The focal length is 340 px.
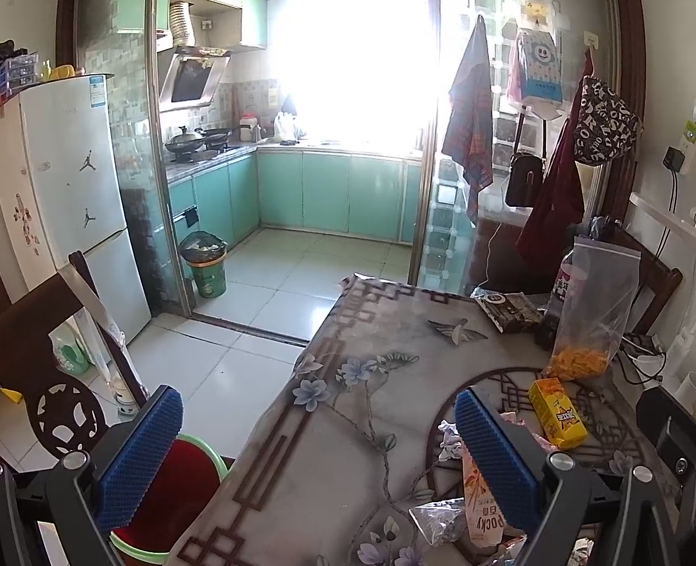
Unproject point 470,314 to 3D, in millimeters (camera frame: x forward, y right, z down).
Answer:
(730, 278, 70)

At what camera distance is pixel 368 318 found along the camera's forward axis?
70.0 cm

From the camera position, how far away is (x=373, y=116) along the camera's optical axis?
9.062ft

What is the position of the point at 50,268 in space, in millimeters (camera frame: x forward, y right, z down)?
(1100, -1349, -86)

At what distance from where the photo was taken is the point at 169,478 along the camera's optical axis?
52.9 cm

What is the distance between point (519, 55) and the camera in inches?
31.30

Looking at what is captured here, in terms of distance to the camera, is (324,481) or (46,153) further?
(46,153)

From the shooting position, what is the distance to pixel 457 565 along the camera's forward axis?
0.28 metres

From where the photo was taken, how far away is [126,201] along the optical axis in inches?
62.78

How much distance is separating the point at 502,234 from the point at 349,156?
1.72 metres

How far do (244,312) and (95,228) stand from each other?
991mm

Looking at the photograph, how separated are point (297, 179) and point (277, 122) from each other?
23.71 inches

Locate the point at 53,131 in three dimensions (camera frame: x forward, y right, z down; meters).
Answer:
(0.898, -1.206, -0.660)

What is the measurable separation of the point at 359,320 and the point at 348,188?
2165mm

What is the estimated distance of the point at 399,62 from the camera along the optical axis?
2466 mm

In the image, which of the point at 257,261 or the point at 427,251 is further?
the point at 257,261

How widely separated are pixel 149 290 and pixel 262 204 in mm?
1416

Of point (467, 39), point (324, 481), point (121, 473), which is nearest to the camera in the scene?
point (121, 473)

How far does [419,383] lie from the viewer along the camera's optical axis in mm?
548

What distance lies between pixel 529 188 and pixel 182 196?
192.5cm

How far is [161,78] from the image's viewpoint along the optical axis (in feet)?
5.95

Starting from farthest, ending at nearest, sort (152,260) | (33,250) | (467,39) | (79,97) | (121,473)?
(152,260)
(33,250)
(79,97)
(467,39)
(121,473)

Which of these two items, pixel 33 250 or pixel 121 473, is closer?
pixel 121 473
